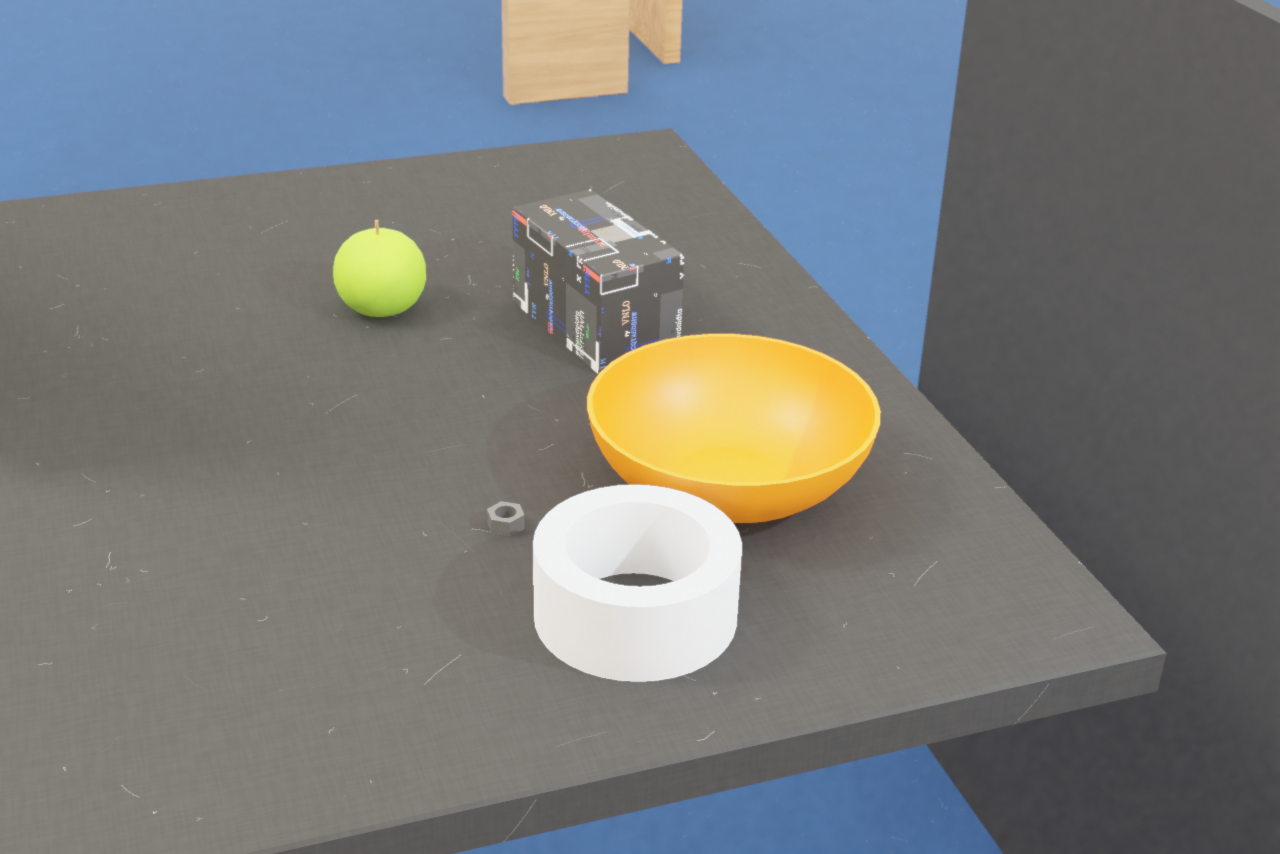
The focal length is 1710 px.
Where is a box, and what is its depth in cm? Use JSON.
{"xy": [595, 277], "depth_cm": 110.3}
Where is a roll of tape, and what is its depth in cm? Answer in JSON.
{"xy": [630, 615], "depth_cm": 84.9}
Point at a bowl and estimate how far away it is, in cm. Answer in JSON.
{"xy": [734, 422], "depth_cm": 106.9}
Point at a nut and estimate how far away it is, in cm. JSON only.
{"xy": [505, 519], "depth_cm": 97.3}
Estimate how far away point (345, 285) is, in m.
1.17
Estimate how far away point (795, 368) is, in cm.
106.5
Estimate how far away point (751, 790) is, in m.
1.82
